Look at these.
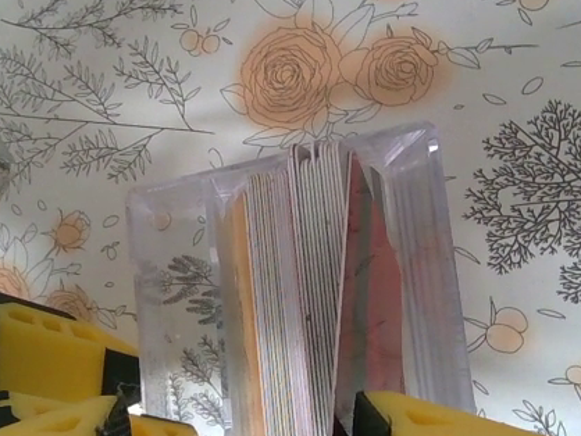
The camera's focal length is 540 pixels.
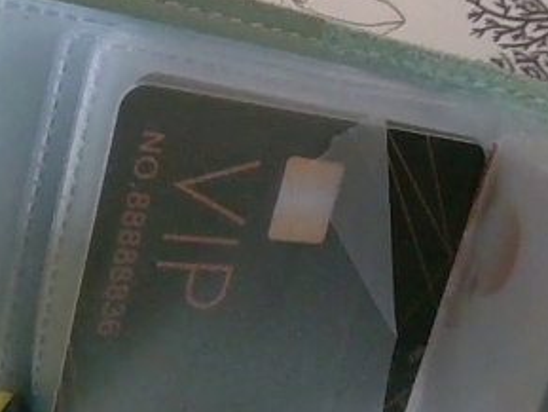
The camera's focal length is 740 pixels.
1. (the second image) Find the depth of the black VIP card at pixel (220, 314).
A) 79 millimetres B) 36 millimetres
A
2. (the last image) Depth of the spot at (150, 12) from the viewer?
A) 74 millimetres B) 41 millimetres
A
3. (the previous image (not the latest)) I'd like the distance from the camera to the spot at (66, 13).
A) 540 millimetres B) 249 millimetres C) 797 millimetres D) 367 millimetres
B
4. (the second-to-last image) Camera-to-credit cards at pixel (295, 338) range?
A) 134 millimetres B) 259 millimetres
A
